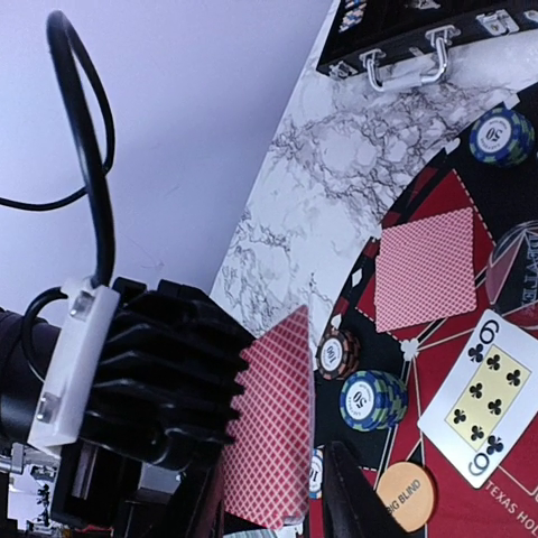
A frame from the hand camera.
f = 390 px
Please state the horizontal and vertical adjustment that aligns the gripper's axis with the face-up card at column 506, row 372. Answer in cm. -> right by 13.2 centimetres, down by 4.6 centimetres
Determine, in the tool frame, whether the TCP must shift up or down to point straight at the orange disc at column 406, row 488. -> down
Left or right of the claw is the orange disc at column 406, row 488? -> right
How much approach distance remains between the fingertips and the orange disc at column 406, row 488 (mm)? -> 65 millimetres
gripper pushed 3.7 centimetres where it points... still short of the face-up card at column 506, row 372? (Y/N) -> Y
